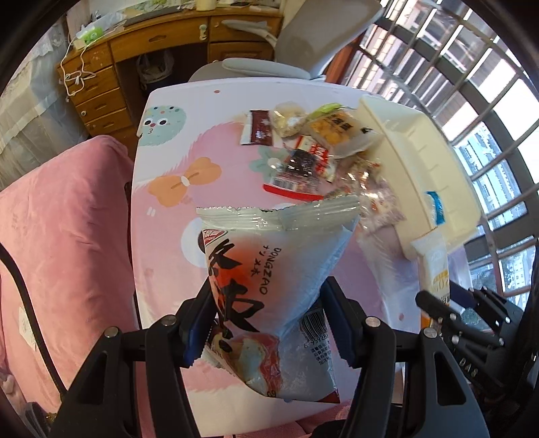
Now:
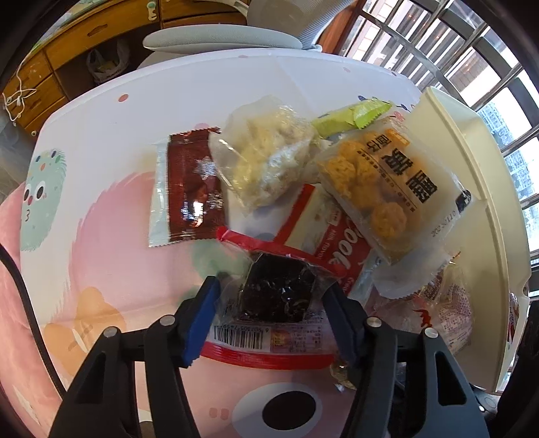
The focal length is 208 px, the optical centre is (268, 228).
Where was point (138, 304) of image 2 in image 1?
[230, 163]
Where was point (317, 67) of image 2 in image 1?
[317, 90]
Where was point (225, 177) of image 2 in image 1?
[275, 123]
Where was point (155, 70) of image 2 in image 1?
[234, 81]
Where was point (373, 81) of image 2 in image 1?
[351, 98]
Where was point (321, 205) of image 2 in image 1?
[307, 140]
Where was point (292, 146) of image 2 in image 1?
[298, 117]
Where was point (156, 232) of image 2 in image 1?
[244, 140]
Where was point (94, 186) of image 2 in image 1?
[208, 123]
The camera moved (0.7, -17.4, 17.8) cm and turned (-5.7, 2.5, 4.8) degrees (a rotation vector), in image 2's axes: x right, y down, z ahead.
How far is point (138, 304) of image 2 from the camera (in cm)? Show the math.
In image 1: (230, 163)
Lens distortion: too large to triangulate
Estimated depth: about 11.2 cm
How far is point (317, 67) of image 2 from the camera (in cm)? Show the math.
In image 1: (317, 90)
Lens distortion: too large to triangulate
Estimated depth: about 20.9 cm
